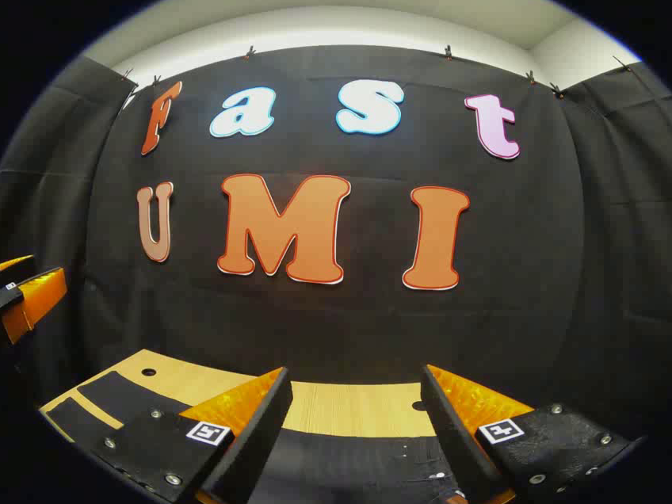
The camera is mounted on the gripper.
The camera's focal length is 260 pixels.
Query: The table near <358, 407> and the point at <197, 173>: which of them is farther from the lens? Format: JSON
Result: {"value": "point at <197, 173>"}
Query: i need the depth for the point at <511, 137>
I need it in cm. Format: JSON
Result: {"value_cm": 56.7}
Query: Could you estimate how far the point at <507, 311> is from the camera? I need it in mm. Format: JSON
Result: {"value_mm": 617}
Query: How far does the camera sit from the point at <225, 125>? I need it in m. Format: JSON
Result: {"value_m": 0.617}
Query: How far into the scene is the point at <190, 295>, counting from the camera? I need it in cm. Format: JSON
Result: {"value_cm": 68.0}
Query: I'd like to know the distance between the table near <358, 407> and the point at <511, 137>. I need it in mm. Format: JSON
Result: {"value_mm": 983}
